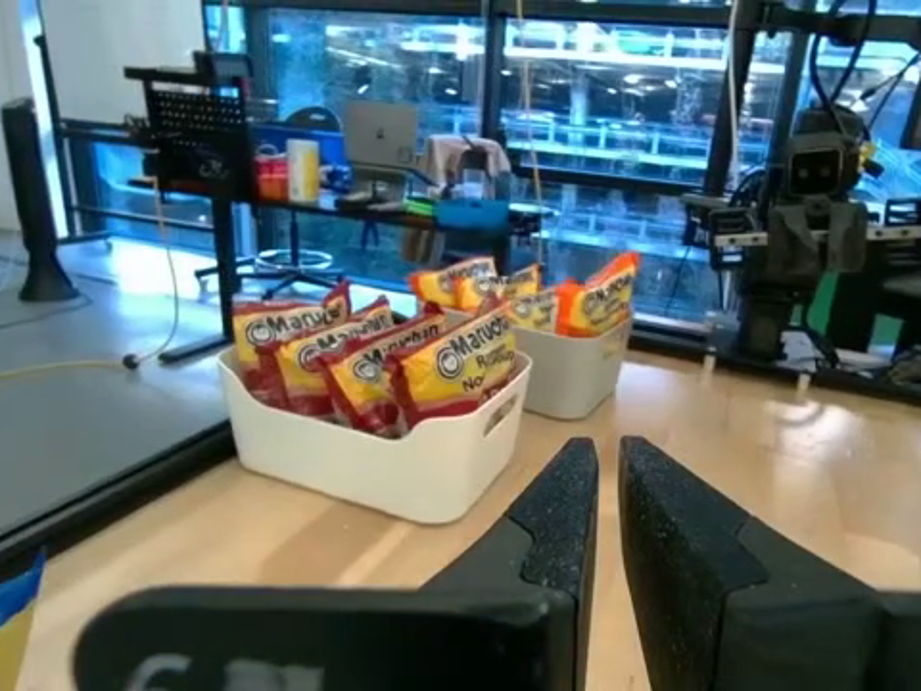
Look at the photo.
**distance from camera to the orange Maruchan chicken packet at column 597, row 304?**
Estimated at 55.0cm.

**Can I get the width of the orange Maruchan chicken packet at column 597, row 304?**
Approximately 5.0cm.

